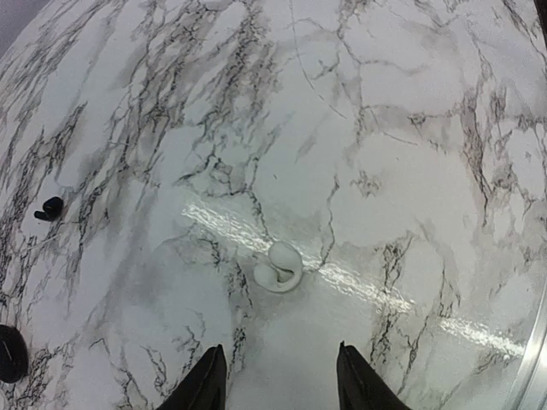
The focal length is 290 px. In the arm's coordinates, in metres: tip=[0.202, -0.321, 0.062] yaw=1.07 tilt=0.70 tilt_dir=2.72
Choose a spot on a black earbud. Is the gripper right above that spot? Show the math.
Black earbud: pixel (49, 208)
Where the gripper would land: (288, 337)
Offset right in the image ~ -0.175 m
Offset up in the image ~ 0.074 m
Image right, in the arm's axes = (cos(yaw), sin(yaw)) = (cos(1.07), sin(1.07)) = (0.480, 0.877)
Image up, in the arm's axes = (-sin(yaw), cos(yaw)) = (-0.877, 0.480)
Move = offset right * image right + offset up * image up = -0.175 * (0.480, 0.877) + 0.074 * (-0.877, 0.480) = (-0.149, -0.118) m
New position = tip + move = (0.202, -0.321) + (-0.149, -0.118) = (0.053, -0.439) m
Distance to move = sqrt((-0.149)**2 + (-0.118)**2) = 0.190 m
Lined up (within 0.02 m)? 0.190 >= 0.02, so no
